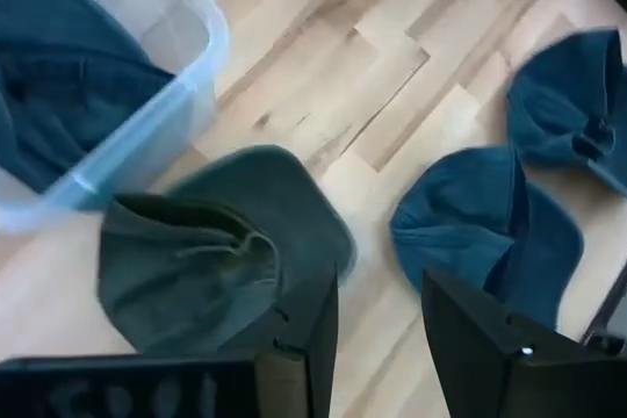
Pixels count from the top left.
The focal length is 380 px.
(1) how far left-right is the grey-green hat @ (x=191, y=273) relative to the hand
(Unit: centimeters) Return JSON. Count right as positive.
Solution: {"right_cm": -15.7}
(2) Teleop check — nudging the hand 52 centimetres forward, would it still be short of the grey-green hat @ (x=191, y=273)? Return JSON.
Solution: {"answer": false}
